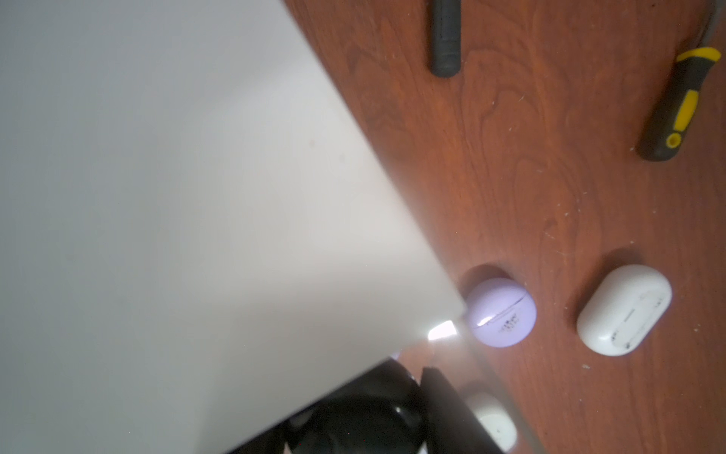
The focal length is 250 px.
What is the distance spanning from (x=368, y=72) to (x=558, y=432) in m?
0.33

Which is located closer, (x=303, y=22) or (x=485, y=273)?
(x=303, y=22)

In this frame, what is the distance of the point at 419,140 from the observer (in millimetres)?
179

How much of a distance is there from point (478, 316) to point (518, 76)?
158 mm

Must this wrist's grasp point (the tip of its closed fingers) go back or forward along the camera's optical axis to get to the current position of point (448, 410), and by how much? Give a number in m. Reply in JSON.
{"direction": "back", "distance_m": 0.025}

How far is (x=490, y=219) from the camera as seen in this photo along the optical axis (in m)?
0.19

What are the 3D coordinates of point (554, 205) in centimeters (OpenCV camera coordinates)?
(14.5, -1.7, 18.7)

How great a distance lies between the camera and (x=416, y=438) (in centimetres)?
7.0

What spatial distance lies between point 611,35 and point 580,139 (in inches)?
2.34

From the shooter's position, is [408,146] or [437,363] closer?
[408,146]

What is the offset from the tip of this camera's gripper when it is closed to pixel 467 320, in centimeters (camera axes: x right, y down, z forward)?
(8.4, 1.5, 10.0)

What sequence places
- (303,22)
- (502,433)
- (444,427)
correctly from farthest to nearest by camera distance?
(502,433)
(303,22)
(444,427)

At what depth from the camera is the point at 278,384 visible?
5.0 centimetres

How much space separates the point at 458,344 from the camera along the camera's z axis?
214 mm

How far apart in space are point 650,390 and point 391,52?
0.34 meters

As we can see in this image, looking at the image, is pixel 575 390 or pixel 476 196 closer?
pixel 476 196

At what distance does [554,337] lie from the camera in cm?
21.0

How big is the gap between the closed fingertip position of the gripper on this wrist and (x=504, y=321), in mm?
139

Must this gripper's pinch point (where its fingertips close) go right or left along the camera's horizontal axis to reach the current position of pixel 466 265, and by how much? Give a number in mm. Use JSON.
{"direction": "right", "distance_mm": 85}

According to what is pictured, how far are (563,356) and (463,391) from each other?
0.09 metres

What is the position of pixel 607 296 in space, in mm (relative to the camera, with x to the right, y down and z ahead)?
(183, 46, 185)

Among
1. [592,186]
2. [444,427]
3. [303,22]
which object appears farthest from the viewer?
[592,186]

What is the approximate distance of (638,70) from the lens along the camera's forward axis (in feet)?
0.54

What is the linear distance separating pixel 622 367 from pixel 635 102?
0.649ft

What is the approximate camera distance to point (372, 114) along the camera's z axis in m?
0.17

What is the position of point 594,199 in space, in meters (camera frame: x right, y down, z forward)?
(0.172, -0.021, 0.184)

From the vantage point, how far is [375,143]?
0.589 feet
